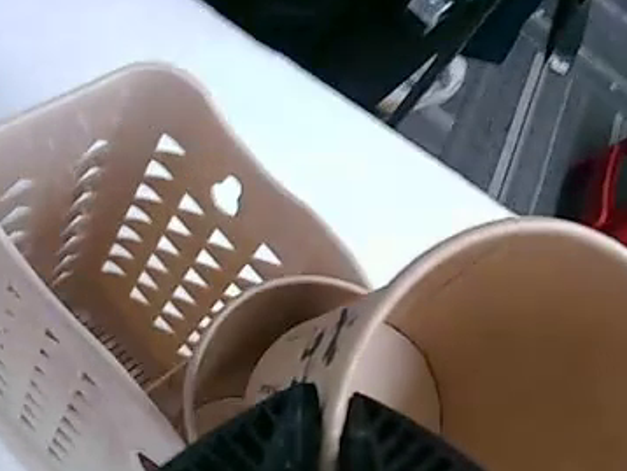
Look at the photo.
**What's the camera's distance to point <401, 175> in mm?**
489 mm from the camera.

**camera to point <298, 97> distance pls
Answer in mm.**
Point <298, 97> sits about 487 mm away.

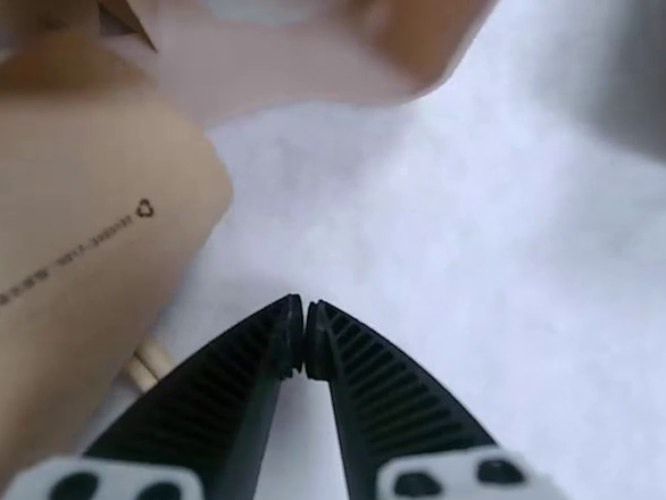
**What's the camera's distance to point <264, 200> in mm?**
137 mm from the camera.

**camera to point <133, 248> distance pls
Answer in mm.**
Point <133, 248> sits about 93 mm away.

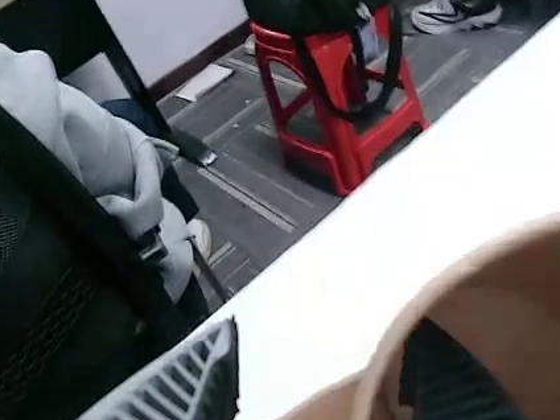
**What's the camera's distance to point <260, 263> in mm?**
1508 mm from the camera.

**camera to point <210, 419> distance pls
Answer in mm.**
Point <210, 419> sits about 102 mm away.

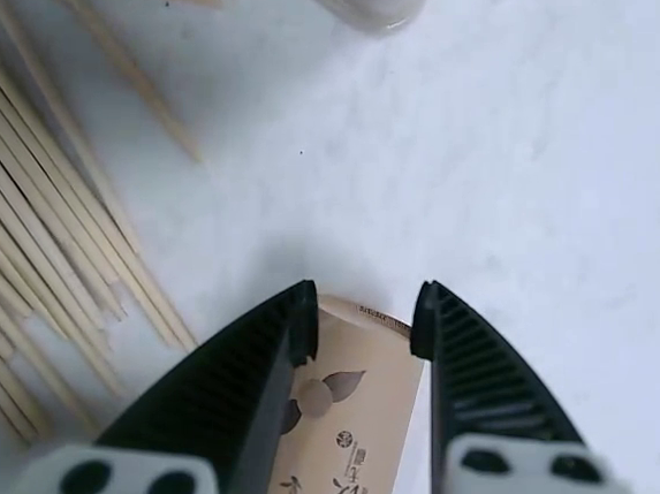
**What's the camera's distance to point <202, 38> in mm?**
205 mm from the camera.

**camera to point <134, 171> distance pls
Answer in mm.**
Point <134, 171> sits about 215 mm away.

